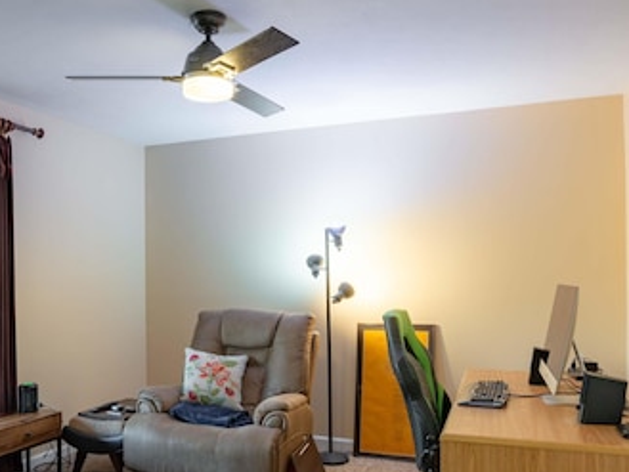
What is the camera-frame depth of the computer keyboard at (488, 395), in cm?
266.6
